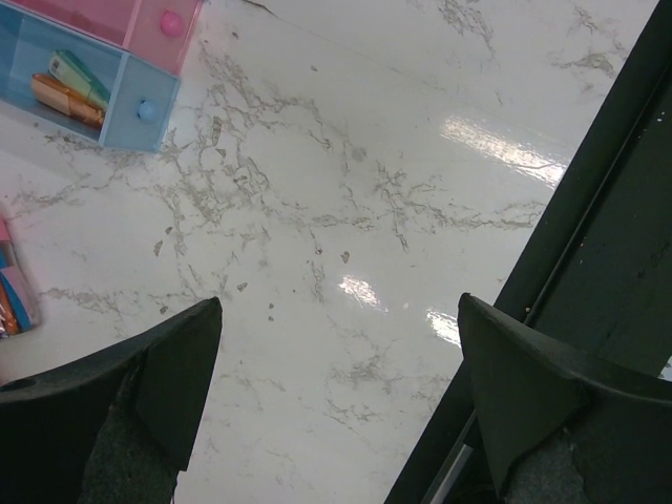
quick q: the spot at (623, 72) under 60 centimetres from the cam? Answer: yep
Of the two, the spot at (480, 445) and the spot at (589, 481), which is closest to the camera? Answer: the spot at (589, 481)
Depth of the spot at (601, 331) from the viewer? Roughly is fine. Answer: 36 centimetres
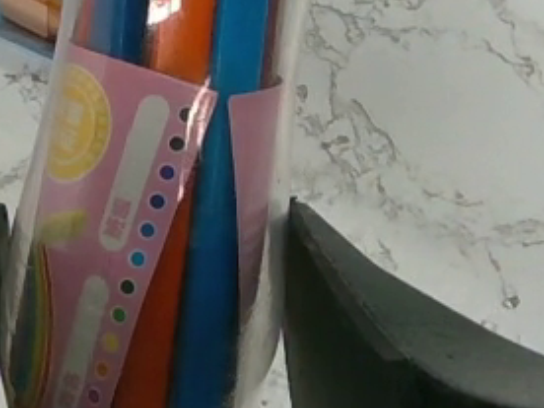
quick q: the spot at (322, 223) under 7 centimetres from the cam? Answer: nope
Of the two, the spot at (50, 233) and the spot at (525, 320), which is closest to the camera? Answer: the spot at (50, 233)
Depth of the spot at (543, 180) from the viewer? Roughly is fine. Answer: 34 centimetres
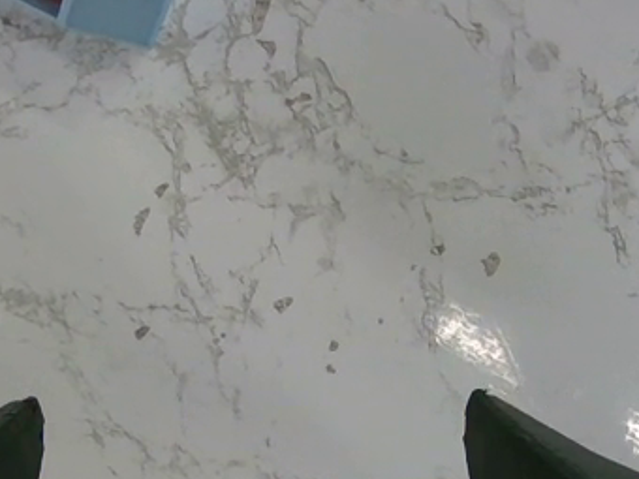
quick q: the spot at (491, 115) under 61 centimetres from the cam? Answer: yep
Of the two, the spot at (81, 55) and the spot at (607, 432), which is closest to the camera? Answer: the spot at (607, 432)
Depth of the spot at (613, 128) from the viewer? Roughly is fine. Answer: 33 centimetres
